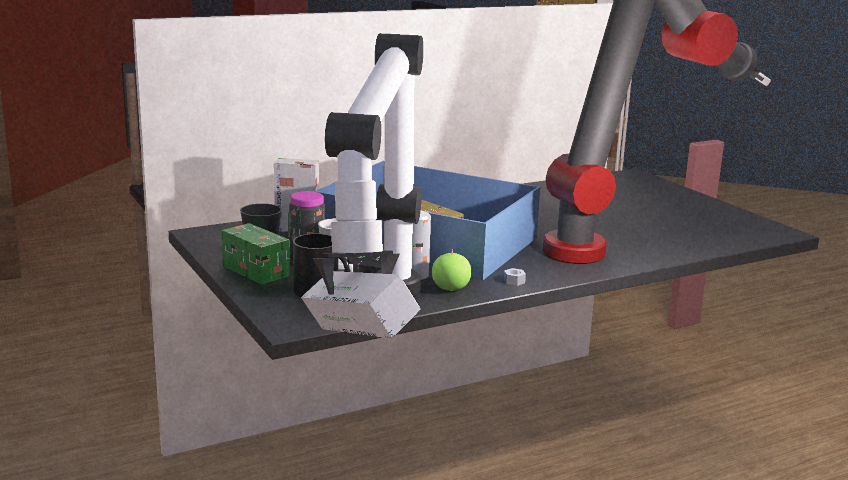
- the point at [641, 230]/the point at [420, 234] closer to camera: point at [420, 234]
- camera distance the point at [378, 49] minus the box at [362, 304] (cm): 24
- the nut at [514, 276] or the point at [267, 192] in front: nut at [514, 276]
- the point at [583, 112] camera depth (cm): 207
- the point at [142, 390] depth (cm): 289
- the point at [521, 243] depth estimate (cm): 217
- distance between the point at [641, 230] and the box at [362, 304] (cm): 105
